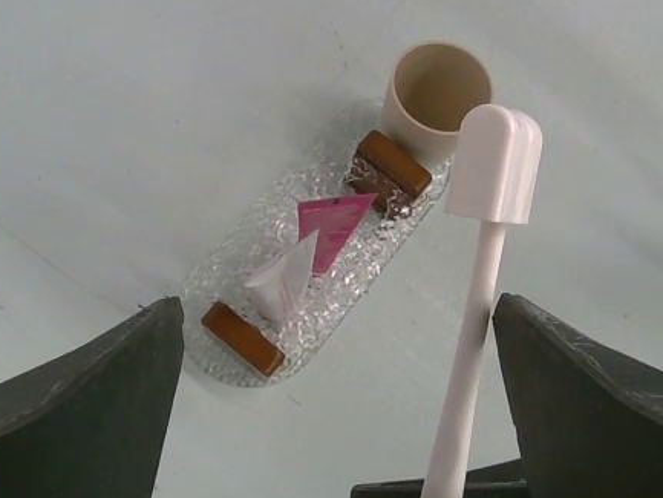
1. Depth of point 558,327 from the viewer in millimetres? Number only.
124
2. Estimate depth: point 236,466. Report lengths in millimetres. Number only.
443
3. How far away does point 415,389 sit from the point where this was shot in millimetres? Number only.
477
4. Depth estimate for point 404,371, please. Report lengths in millimetres. Number only.
480
